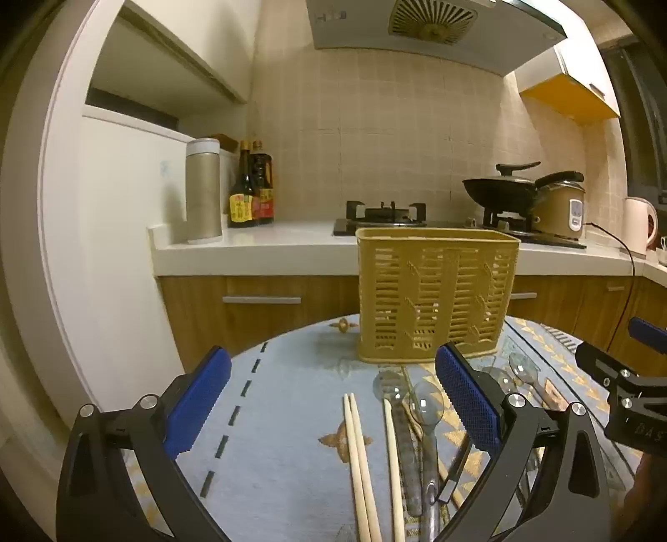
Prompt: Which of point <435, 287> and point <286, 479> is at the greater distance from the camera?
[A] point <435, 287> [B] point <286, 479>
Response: A

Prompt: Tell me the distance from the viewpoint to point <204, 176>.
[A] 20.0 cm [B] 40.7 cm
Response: B

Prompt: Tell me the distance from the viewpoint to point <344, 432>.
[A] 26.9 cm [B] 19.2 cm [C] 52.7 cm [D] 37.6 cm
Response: B

